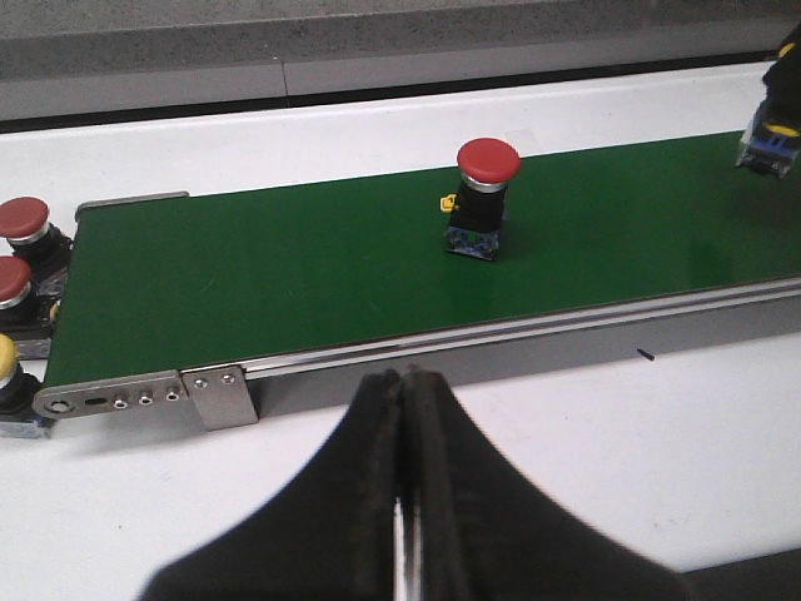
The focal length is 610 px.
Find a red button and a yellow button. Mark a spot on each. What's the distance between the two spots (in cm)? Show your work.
Red button: pixel (488, 159), depth ≈ 36.3 cm
Yellow button: pixel (6, 344), depth ≈ 35.9 cm
Gap across the image ≈ 30.1 cm
Depth gap = 36.3 - 35.9 = 0.4 cm
Total distance = √(gap across the image² + depth gap²) = √(30.1² + 0.4²) = 30.1 cm
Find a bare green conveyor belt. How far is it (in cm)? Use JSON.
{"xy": [204, 281], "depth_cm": 39.7}
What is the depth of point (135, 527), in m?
0.364
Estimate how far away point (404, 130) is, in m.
0.615
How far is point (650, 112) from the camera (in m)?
0.637
